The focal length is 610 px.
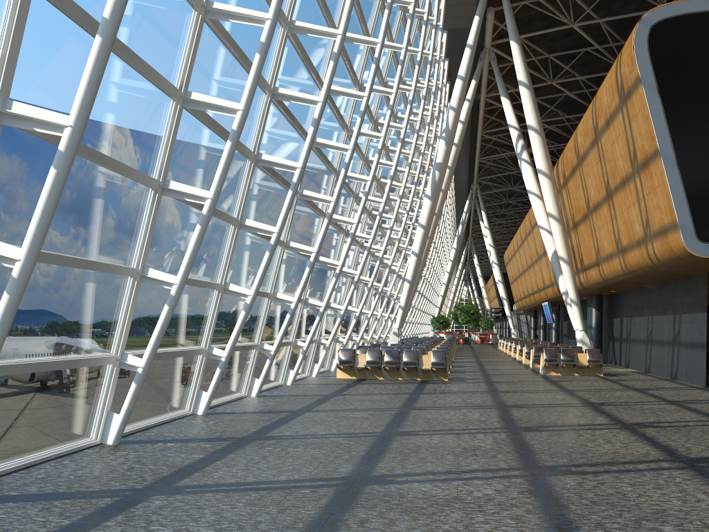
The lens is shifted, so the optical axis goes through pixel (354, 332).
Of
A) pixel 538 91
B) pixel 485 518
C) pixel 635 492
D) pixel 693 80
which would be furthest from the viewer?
pixel 538 91

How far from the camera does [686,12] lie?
12904 mm

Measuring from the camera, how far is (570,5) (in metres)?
27.9

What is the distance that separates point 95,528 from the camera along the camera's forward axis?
4542 mm

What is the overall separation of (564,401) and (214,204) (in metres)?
8.62

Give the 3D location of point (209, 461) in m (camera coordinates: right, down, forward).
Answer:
(-1.62, 1.44, 6.80)

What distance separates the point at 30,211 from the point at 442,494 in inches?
181

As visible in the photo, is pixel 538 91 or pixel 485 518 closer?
pixel 485 518

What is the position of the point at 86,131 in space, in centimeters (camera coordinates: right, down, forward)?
(-268, -201, 612)

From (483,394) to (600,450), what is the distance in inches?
249

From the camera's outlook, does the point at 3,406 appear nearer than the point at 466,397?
Yes

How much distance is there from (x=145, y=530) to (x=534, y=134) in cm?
2196

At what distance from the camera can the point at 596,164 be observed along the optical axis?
17.8m

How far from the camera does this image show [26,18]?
4950mm

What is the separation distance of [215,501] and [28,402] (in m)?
2.56

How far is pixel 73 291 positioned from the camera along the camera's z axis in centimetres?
657

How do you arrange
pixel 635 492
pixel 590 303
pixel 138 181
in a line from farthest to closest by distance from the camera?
pixel 590 303, pixel 138 181, pixel 635 492

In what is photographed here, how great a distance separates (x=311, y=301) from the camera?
15.6m

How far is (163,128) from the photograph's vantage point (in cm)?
742

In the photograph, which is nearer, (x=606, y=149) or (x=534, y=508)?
(x=534, y=508)

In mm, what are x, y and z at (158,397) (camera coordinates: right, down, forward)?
(-2955, 981, 9223)

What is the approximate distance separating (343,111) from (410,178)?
46.0ft

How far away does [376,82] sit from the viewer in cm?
1721
